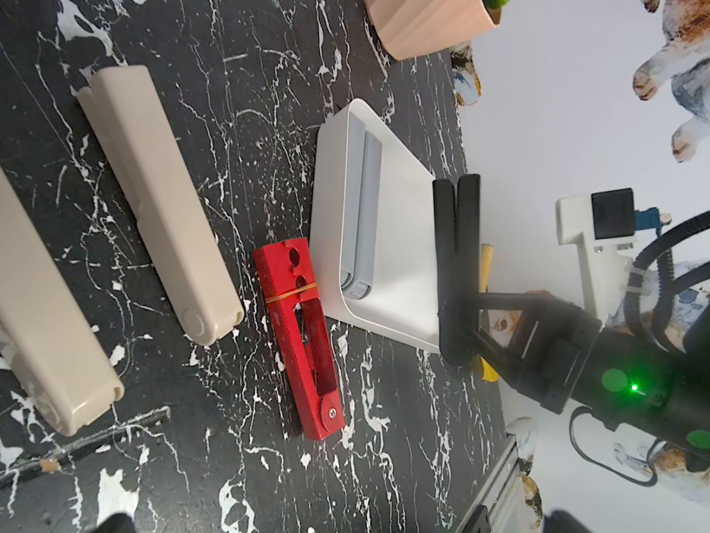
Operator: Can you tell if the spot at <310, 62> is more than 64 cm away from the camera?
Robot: No.
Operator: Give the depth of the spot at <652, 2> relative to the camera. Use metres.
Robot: About 0.611 m.
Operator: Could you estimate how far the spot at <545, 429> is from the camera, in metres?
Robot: Close to 0.727 m.
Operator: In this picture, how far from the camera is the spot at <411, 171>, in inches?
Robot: Its depth is about 18.0 in.
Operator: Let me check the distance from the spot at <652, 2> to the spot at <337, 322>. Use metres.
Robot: My estimate is 0.622 m.
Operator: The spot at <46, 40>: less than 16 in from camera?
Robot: Yes.
